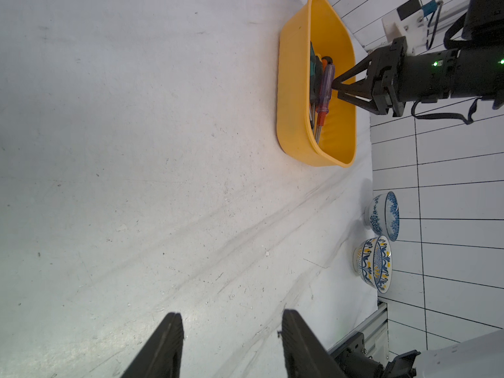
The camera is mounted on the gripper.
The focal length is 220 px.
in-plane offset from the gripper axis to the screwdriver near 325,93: Right by 17 centimetres, up by 6 centimetres.
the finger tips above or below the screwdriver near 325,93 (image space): Below.
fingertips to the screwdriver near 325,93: 39 centimetres.
